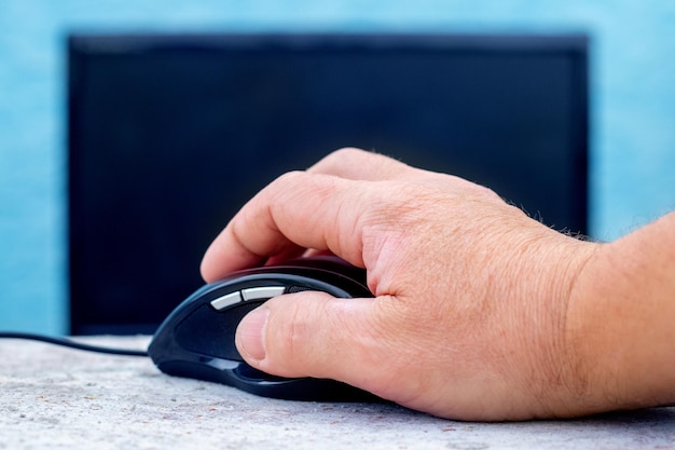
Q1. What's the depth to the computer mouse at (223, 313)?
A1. 0.534 meters.

